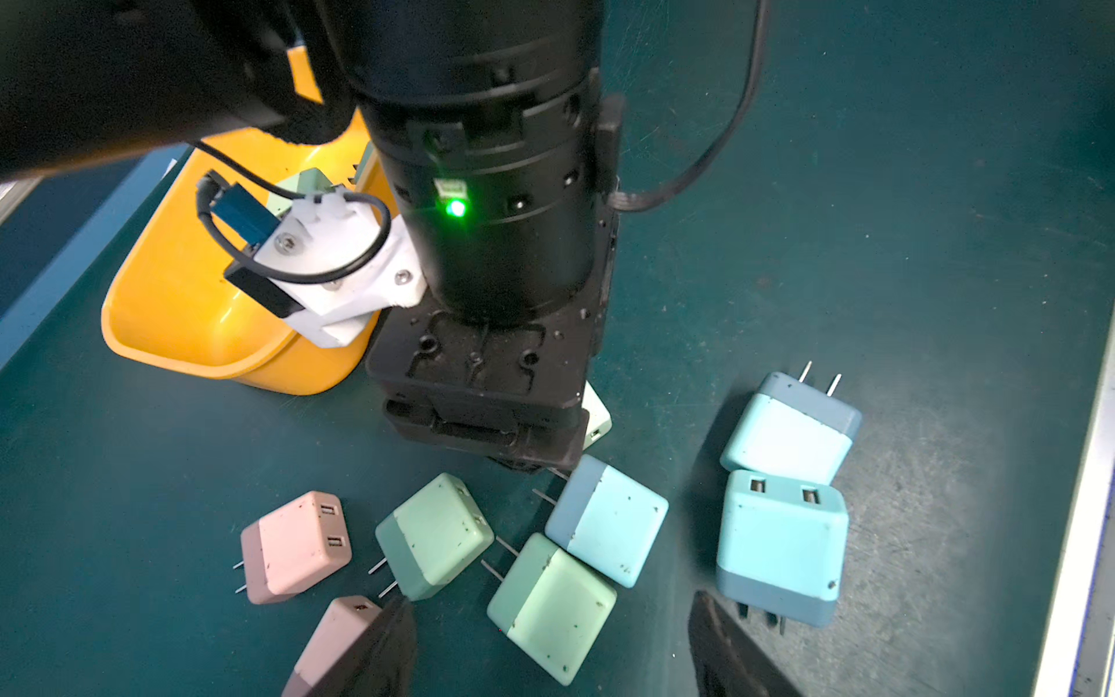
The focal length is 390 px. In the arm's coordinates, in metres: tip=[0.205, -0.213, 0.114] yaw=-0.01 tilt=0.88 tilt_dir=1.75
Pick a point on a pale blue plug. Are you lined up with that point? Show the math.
Pale blue plug: pixel (610, 523)
Where the gripper would land if it went straight down: (592, 568)
Error right in the image ≈ 0.009 m
Error up in the image ≈ 0.016 m
Image right, in the arm's axes = (cos(yaw), sin(yaw)) = (cos(-0.01), sin(-0.01)) = (1.000, -0.010)
Image up, in the arm's axes = (-sin(yaw), cos(yaw)) = (0.010, 1.000)
Move = error right * image right + error up * image up = 0.009 * (1.000, -0.010) + 0.016 * (0.010, 1.000) = (0.009, 0.016) m
Target = tip + move = (0.205, -0.213) + (0.009, 0.016) = (0.214, -0.197) m
Distance to move = sqrt(0.009^2 + 0.016^2) = 0.018 m
Lined up (within 0.02 m)? 0.018 < 0.02, so yes
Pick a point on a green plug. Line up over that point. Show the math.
Green plug: pixel (435, 535)
Where the gripper would land if it went straight down: (592, 568)
Error right in the image ≈ -0.073 m
Error up in the image ≈ 0.012 m
Image right, in the arm's axes = (cos(yaw), sin(yaw)) = (cos(-0.01), sin(-0.01)) = (1.000, -0.010)
Image up, in the arm's axes = (-sin(yaw), cos(yaw)) = (0.010, 1.000)
Move = error right * image right + error up * image up = -0.073 * (1.000, -0.010) + 0.012 * (0.010, 1.000) = (-0.073, 0.013) m
Target = tip + move = (0.205, -0.213) + (-0.073, 0.013) = (0.132, -0.200) m
Distance to move = sqrt((-0.073)^2 + 0.013^2) = 0.074 m
Lined up already (within 0.02 m)? 0.074 >= 0.02, so no
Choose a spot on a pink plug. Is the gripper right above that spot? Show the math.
Pink plug: pixel (296, 546)
Where the gripper would land if it went straight down: (592, 568)
Error right in the image ≈ -0.149 m
Error up in the image ≈ 0.008 m
Image right, in the arm's axes = (cos(yaw), sin(yaw)) = (cos(-0.01), sin(-0.01)) = (1.000, -0.010)
Image up, in the arm's axes = (-sin(yaw), cos(yaw)) = (0.010, 1.000)
Move = error right * image right + error up * image up = -0.149 * (1.000, -0.010) + 0.008 * (0.010, 1.000) = (-0.149, 0.009) m
Target = tip + move = (0.205, -0.213) + (-0.149, 0.009) = (0.056, -0.204) m
Distance to move = sqrt((-0.149)^2 + 0.009^2) = 0.149 m
Lined up (within 0.02 m)? 0.149 >= 0.02, so no
